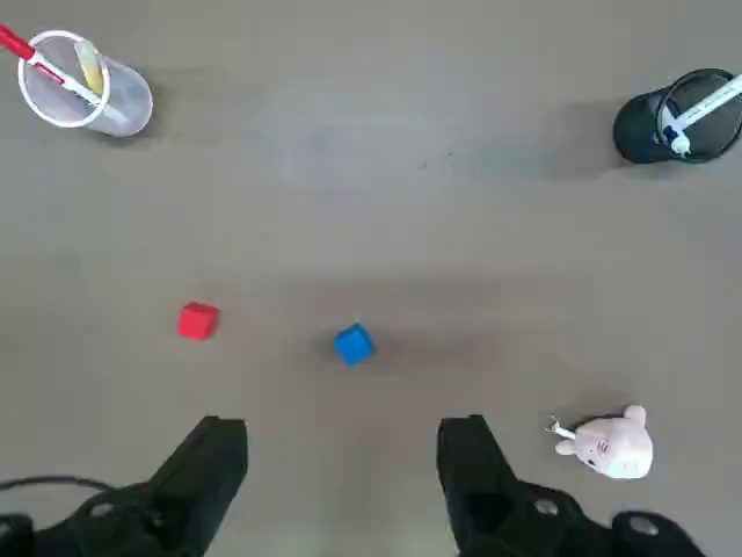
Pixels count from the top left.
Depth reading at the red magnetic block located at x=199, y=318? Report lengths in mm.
From the lens, the red magnetic block located at x=199, y=318 is about 546 mm away.

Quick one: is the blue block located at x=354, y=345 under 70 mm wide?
yes

